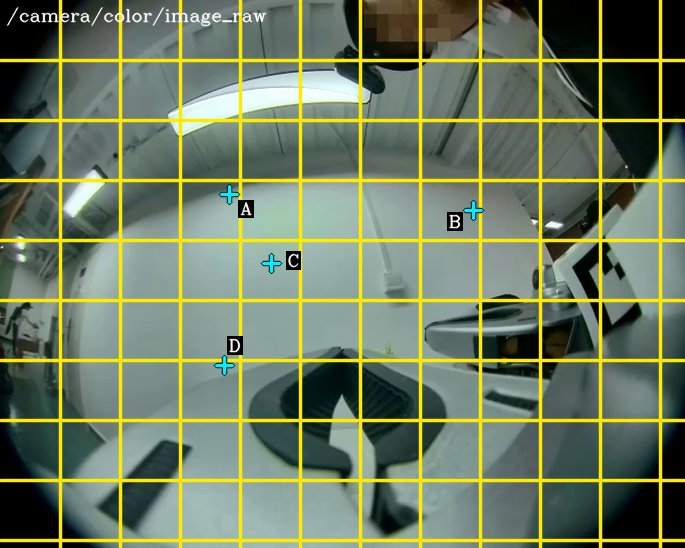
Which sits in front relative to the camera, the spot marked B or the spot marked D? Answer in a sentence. Comparing how far the spot marked B and the spot marked D are from the camera, the nearer is the spot marked D.
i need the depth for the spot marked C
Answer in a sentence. From the look of it, the spot marked C is 787 millimeters from the camera.
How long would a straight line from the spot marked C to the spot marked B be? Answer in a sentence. A string stretched from the spot marked C to the spot marked B would measure 1494 millimeters.
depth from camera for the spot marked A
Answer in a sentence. The z-distance from the camera to the spot marked A is 958 millimeters.
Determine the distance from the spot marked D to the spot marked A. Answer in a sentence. In the real scene, the spot marked D and the spot marked A are separated by 1100 millimeters, point to point.
